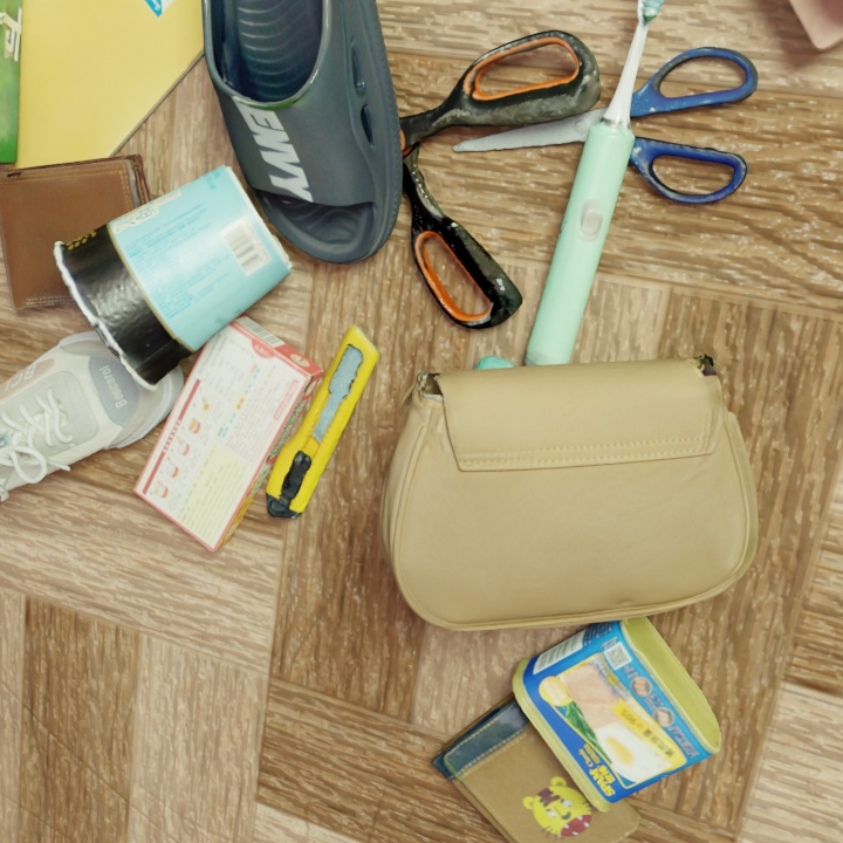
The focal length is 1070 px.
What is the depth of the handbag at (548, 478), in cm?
60.0
